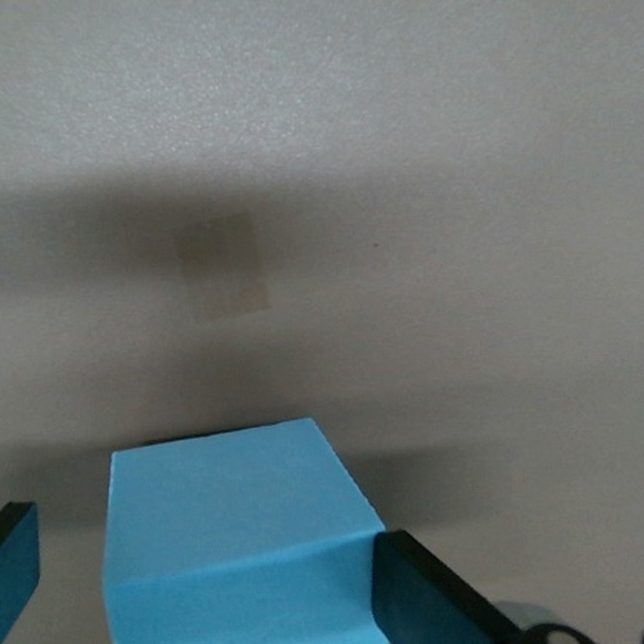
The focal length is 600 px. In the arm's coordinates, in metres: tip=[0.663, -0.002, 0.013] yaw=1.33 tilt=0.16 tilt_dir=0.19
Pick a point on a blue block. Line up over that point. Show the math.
Blue block: pixel (238, 551)
Spot straight below the gripper: (214, 518)
Offset right in the picture ≈ 0.005 m
Offset up in the picture ≈ 0.014 m, ignoring height (the point only appears below the landing spot because of the viewpoint)
Picture right, in the arm's axes = (cos(yaw), sin(yaw)) = (cos(1.33), sin(1.33)) = (0.238, 0.971)
Picture up, in the arm's axes = (-sin(yaw), cos(yaw)) = (-0.971, 0.238)
Move = offset right · picture right + offset up · picture up = 0.005 · (0.238, 0.971) + 0.014 · (-0.971, 0.238) = (-0.012, 0.008) m
New position = tip + move = (0.663, -0.002) + (-0.012, 0.008) = (0.651, 0.006) m
Length of the move = √((-0.012)² + 0.008²) = 0.014 m
Lined up before the move (within 0.02 m)? 0.014 < 0.02, so yes
